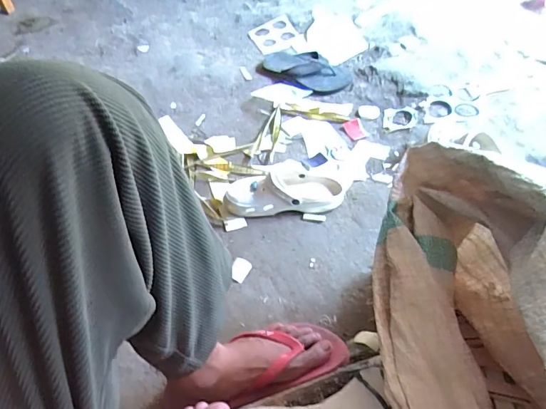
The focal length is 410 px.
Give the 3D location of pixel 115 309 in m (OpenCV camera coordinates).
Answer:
(-0.120, 0.080, 0.315)

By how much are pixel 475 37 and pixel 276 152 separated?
2.088 ft

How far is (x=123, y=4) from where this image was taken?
1.460m

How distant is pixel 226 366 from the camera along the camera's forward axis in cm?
54.5

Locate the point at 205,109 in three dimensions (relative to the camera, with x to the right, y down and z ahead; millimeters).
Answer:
(-177, -250, 1087)

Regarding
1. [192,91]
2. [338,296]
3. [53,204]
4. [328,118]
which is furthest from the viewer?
[192,91]

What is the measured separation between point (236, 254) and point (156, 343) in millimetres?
376

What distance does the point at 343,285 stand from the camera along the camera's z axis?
72.7 cm

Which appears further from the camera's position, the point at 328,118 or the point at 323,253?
the point at 328,118

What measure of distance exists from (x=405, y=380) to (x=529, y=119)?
0.766 m

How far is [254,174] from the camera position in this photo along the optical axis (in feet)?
3.076

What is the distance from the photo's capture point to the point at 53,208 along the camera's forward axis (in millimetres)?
249

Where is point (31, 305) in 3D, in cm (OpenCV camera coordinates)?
(-15.3, 6.4, 26.1)

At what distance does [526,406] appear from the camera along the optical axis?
457 millimetres

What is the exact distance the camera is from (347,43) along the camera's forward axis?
4.374ft

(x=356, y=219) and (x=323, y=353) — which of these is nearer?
(x=323, y=353)

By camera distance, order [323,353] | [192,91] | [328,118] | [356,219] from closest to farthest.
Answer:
[323,353]
[356,219]
[328,118]
[192,91]

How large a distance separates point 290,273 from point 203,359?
11.01 inches

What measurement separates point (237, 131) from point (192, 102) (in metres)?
0.183

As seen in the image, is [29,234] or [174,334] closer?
[29,234]

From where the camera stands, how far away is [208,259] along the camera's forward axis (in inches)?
17.80

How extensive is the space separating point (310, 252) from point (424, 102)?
506mm

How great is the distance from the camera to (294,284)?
29.09 inches
